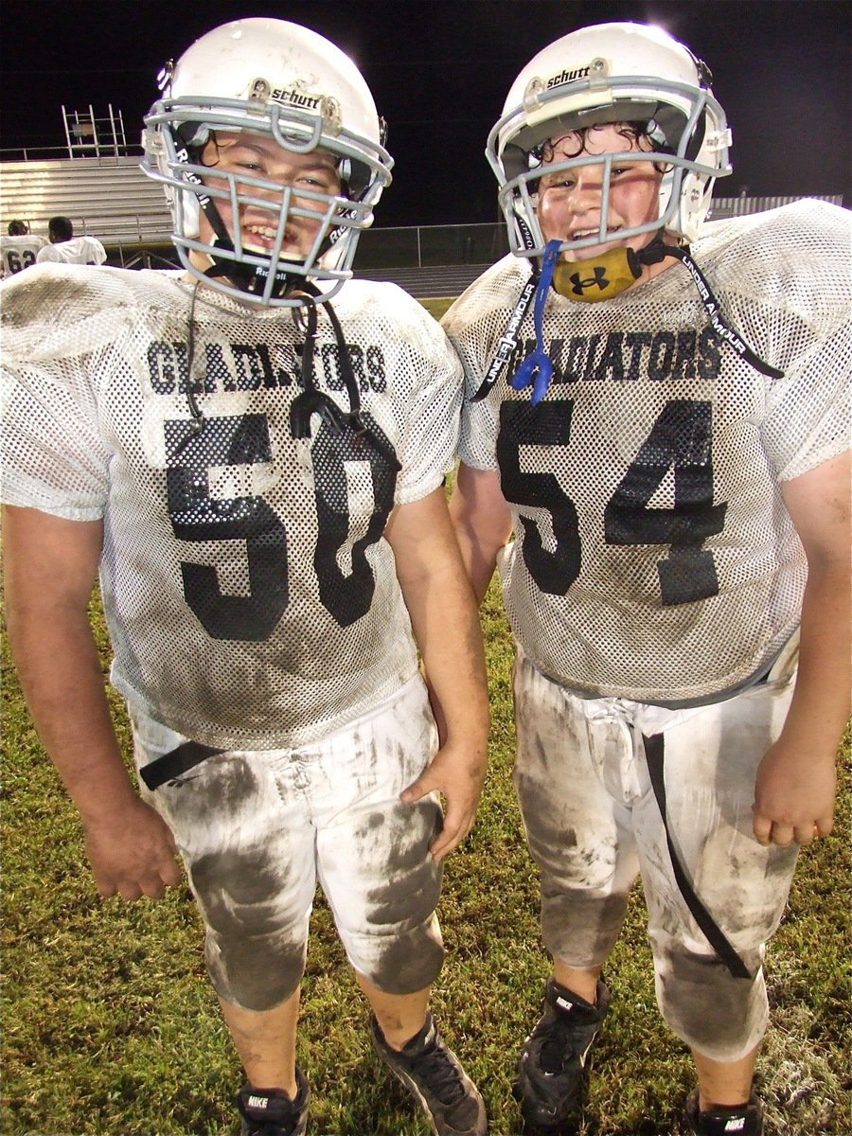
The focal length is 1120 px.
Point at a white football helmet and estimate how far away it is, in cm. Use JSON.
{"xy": [299, 123], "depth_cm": 112.4}
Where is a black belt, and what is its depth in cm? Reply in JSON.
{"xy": [681, 873], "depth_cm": 124.8}
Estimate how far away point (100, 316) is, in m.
1.087
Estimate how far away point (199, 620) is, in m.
1.169
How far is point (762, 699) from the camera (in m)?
1.252
